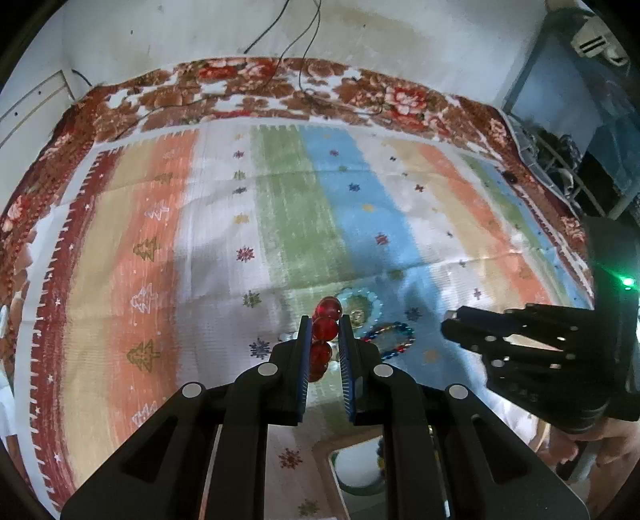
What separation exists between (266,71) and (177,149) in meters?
0.510

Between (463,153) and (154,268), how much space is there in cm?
90.2

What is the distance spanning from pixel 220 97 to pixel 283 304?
0.626m

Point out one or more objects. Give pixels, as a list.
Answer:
- red bead bracelet (324, 330)
- multicolour bracelet (389, 339)

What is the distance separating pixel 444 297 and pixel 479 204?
0.334 m

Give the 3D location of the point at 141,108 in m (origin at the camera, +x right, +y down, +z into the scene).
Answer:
(-0.521, -0.442, 0.444)

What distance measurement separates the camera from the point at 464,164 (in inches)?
24.40

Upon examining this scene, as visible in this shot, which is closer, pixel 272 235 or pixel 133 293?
pixel 133 293

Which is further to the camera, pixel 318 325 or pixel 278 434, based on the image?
pixel 278 434

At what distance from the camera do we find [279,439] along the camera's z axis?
0.186 metres

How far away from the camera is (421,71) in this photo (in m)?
0.769

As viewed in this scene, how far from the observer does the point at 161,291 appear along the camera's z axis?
238mm

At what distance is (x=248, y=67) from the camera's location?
0.620 meters

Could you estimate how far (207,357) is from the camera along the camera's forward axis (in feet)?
0.704

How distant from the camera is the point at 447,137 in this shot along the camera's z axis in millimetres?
725

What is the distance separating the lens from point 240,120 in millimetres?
475

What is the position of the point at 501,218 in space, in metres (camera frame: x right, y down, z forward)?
(0.446, -0.115, 0.496)

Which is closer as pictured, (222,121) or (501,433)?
(501,433)
